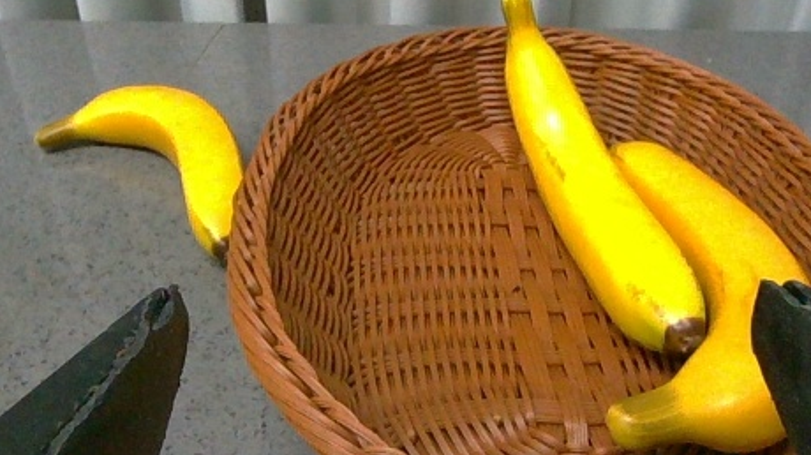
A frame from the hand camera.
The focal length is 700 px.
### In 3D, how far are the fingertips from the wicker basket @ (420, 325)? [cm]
The straight-line distance between the gripper tips and the wicker basket is 20.5 centimetres.

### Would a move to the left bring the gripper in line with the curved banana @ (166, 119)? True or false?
true

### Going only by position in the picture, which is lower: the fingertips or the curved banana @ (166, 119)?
The fingertips are lower in the picture.

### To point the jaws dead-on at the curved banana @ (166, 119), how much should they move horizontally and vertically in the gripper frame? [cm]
In the gripper frame, pointing the fingers straight at the curved banana @ (166, 119) calls for a shift of 14.1 centimetres left and 12.3 centimetres down.

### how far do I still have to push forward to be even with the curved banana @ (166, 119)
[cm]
The gripper's remaining advance to be level with the curved banana @ (166, 119) is 28.6 centimetres.

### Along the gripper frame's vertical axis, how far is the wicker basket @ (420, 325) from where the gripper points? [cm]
The up/down move of the end effector in its own frame that lines it up with the wicker basket @ (420, 325) is 14.6 centimetres down.

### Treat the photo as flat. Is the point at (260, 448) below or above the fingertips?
In the photo, the point at (260, 448) is below the fingertips.

